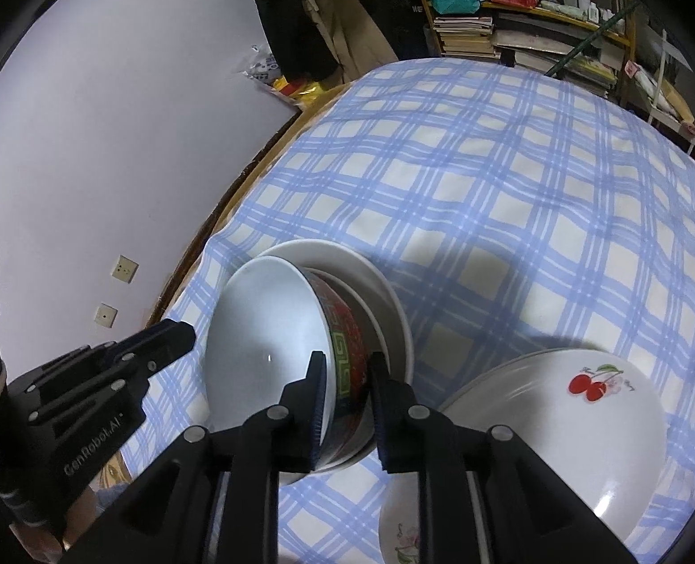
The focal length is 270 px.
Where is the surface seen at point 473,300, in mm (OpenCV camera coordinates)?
(82, 11, 165)

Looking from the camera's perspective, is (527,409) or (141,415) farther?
(527,409)

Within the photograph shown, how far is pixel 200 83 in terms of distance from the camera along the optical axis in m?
0.68

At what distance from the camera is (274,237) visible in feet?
0.86

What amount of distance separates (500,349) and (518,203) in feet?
0.36

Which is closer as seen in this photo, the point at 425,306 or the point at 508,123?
the point at 425,306

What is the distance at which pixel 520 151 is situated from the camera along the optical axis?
191mm

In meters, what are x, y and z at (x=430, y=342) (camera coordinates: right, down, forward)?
(0.053, 0.039, 0.168)

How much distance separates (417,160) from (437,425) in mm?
218

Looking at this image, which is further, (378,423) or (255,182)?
(255,182)

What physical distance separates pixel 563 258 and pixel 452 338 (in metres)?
0.10

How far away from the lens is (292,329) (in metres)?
0.15

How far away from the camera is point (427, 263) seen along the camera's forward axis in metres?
0.18

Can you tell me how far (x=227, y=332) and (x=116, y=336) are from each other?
3.602 ft

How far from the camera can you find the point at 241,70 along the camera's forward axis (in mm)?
708

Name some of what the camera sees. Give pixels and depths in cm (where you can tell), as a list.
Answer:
- blue checked cloth [481, 172]: 19.3 cm
- cherry plate [570, 417]
- larger white bowl [386, 297]: 13.1 cm

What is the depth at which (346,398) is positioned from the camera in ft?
0.33

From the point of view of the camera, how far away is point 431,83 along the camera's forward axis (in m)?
0.27
